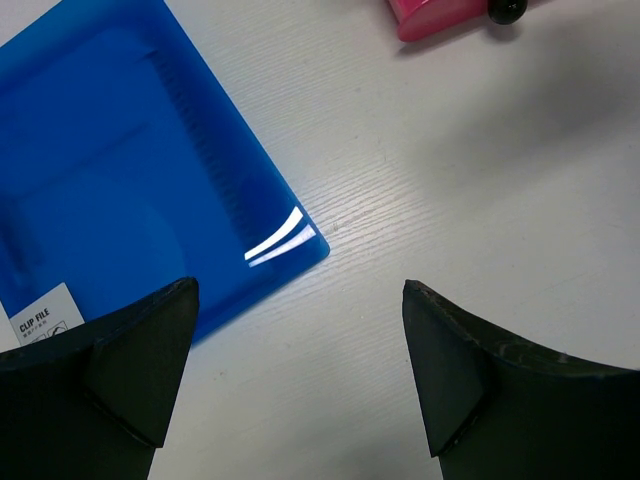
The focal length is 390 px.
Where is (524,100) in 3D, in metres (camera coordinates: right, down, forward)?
(0.174, -0.118, 0.319)

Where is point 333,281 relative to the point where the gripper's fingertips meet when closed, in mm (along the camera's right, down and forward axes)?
(22, 12, 154)

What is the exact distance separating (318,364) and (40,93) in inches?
13.19

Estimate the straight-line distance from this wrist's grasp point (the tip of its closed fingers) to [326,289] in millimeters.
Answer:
155

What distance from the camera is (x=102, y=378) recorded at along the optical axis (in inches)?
3.30

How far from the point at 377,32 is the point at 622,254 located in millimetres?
266

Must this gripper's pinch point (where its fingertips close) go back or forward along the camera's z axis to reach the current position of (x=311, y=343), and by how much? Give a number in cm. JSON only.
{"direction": "forward", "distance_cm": 14.6}

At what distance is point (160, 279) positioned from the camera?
30.3 centimetres

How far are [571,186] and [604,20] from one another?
0.497ft

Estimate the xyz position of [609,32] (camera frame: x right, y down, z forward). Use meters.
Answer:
(0.247, -0.176, 0.324)

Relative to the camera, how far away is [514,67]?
1.067ft

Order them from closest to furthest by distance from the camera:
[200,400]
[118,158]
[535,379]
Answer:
[535,379] → [200,400] → [118,158]

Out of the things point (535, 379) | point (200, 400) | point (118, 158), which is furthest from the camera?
point (118, 158)

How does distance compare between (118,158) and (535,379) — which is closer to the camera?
(535,379)

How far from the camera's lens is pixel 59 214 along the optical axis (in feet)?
1.060

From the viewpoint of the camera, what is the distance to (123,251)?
0.310m

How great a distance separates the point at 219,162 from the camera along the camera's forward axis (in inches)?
12.43

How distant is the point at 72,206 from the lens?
323 millimetres

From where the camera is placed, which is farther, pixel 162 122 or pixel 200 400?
pixel 162 122

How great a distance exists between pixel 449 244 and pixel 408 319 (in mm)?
179

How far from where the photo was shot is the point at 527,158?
30.9 centimetres

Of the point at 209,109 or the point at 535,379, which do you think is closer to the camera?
the point at 535,379

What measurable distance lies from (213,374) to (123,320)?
21.5 cm

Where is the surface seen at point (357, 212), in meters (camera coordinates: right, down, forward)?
(0.036, -0.025, 0.313)

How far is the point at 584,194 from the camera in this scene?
0.983 ft

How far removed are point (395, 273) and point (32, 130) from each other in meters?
0.334

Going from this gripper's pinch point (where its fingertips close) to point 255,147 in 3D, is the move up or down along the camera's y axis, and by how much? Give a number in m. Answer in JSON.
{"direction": "up", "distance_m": 0.095}
